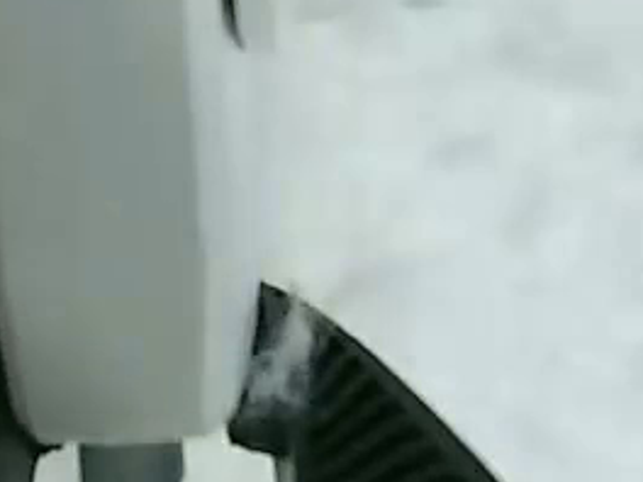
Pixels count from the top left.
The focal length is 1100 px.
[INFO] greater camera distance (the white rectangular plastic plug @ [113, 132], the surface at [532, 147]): The surface at [532, 147]
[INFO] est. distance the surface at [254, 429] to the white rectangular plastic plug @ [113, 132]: 0.034 m
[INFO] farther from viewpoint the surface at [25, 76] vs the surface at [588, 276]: The surface at [588, 276]
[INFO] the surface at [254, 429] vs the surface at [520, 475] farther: The surface at [520, 475]
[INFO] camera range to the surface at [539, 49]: 0.170 m
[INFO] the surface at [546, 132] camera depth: 0.171 m
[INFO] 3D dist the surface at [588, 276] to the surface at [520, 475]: 0.031 m
